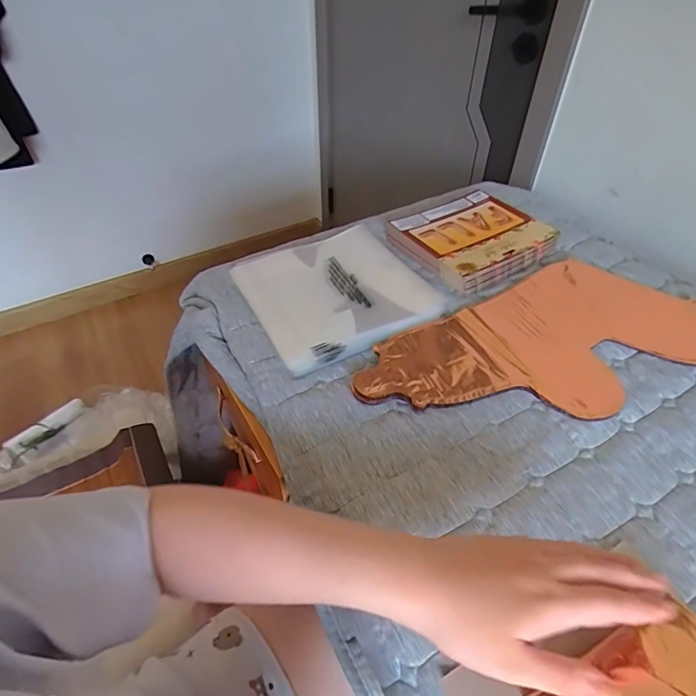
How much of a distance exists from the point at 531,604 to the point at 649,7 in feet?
3.217

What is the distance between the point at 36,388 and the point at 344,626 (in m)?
1.494

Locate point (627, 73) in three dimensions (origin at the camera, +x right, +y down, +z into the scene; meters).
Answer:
(0.514, -0.505, 0.838)

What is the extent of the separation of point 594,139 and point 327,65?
1107 millimetres

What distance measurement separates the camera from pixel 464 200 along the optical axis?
738 millimetres

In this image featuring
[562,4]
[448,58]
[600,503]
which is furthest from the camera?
[448,58]

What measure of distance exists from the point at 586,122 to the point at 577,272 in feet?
1.516

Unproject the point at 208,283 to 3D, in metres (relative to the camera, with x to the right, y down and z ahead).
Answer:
(-0.192, -0.089, 0.625)

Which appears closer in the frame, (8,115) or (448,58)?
(8,115)

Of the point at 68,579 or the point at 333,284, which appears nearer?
the point at 68,579

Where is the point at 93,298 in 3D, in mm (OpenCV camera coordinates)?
(-894, -172, 1595)

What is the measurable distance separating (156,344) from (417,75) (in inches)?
50.16

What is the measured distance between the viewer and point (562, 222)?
2.464ft

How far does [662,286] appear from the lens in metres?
0.630

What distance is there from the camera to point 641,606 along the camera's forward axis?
28.7cm

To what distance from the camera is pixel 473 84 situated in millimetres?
1109

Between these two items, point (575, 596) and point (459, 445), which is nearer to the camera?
point (575, 596)

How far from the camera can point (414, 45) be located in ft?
4.151

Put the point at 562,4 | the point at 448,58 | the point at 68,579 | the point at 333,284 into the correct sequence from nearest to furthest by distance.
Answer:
the point at 68,579 < the point at 333,284 < the point at 562,4 < the point at 448,58

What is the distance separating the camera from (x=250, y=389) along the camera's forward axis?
51.1 cm

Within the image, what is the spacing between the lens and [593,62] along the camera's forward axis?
850 mm

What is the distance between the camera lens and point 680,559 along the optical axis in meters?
0.375

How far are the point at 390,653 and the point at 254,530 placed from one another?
0.144 metres
